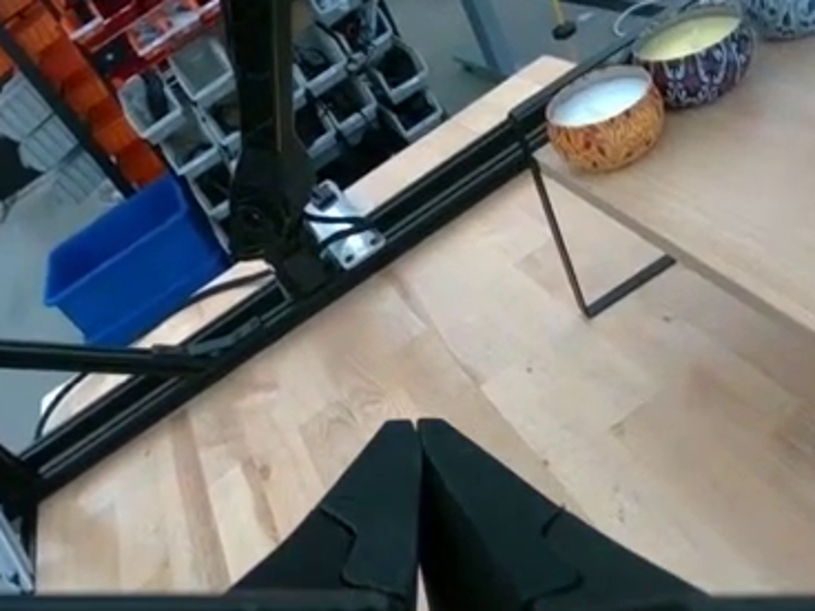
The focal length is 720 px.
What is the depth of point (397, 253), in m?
0.718
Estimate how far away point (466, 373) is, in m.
0.564
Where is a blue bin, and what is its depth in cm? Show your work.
Location: (145, 255)
Opposite edges: (66, 313), (205, 218)
Span in the image = √((205 - 66)² + (313 - 218)²) = 168 px
Actual span ≈ 51.8 cm
Distance = focal length · actual span / span in the image = 720 · 51.8 / 168 = 222.0 cm
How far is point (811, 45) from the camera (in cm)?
40.1
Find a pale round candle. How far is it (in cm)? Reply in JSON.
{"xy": [607, 98], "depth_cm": 39.9}
